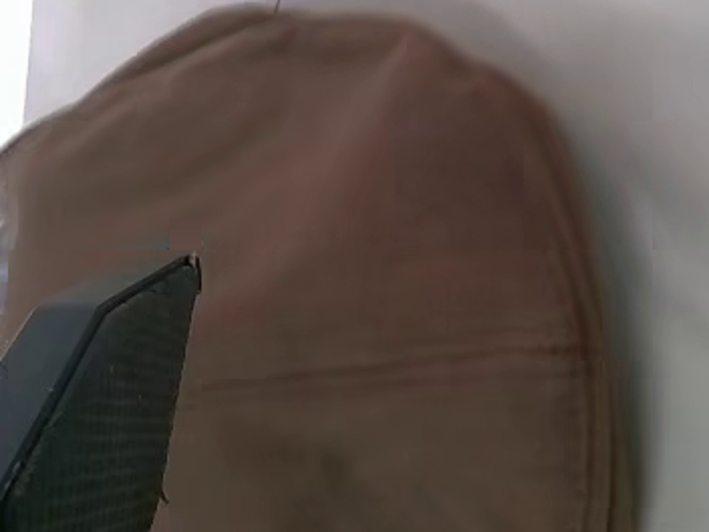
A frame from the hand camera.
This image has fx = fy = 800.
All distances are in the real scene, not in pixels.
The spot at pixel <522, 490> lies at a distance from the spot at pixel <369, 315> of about 1.7 in.
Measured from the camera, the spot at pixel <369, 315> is 6.2 in away.
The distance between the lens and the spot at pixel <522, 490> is 5.9 in.
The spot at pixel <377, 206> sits 6.3 in from the camera.
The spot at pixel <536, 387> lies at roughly 5.8 in from the camera.
